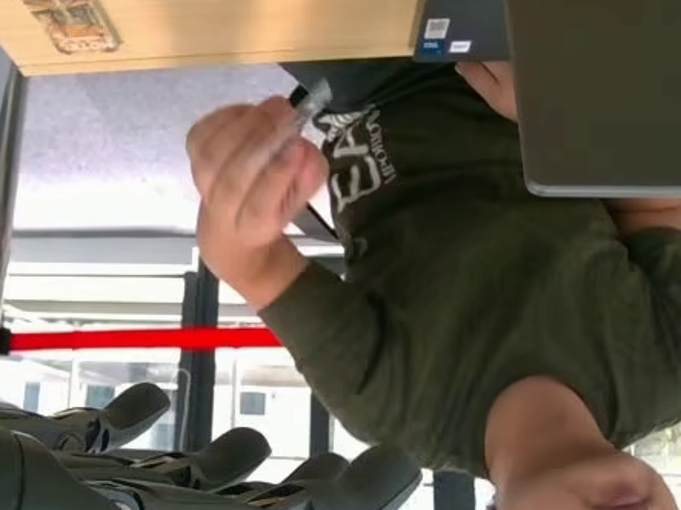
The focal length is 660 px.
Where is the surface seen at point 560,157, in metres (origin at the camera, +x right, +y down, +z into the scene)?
(0.075, -0.034, 0.250)

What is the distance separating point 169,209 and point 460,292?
2405 millimetres

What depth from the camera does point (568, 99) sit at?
260 millimetres

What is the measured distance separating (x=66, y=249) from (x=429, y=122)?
285.5 cm

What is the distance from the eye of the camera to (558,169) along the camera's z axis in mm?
248

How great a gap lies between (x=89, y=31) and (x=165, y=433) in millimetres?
3023

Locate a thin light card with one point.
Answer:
(305, 105)

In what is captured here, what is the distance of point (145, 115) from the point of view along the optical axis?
2.152 m

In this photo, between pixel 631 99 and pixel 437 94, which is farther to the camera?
pixel 437 94

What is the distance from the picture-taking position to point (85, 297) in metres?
3.526

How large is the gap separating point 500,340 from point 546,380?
59mm

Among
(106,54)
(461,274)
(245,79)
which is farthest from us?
(245,79)

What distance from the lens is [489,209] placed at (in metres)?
0.784

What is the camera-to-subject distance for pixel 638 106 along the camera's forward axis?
0.258 meters

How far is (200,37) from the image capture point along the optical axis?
562mm

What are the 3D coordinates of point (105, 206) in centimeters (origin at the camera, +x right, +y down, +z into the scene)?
(-106.1, -22.2, 288.9)

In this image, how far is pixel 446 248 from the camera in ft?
2.523

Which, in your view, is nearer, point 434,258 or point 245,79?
point 434,258
